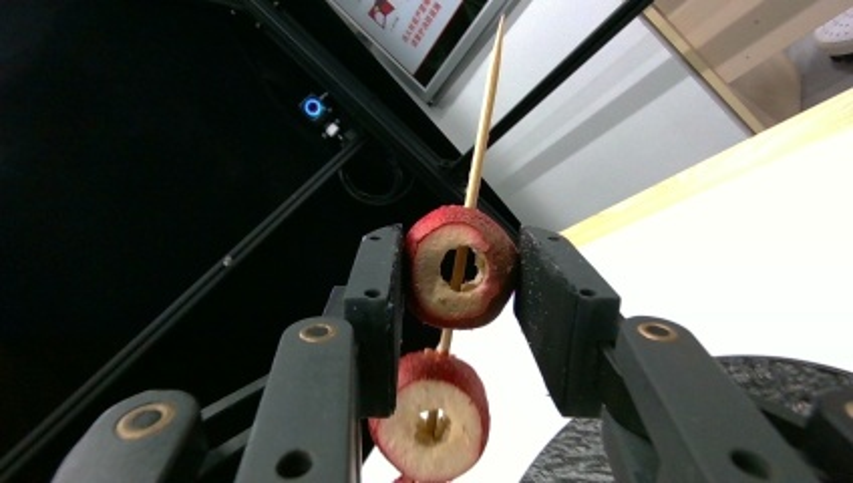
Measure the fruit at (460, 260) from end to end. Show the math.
Physical size ≈ 3.1 cm
Edge pixels: (460, 206), (460, 327)
Apparent size = 327 − 206 = 121 px
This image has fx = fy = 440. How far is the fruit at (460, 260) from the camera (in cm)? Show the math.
Depth = focal length × physical size / apparent size = 440 × 3.1 / 121 = 11.3 cm
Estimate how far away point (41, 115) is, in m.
1.102
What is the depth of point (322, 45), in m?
1.516
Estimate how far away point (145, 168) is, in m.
1.198
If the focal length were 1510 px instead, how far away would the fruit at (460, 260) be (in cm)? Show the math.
Depth = focal length × physical size / apparent size = 1510 × 3.1 / 121 = 38.7 cm
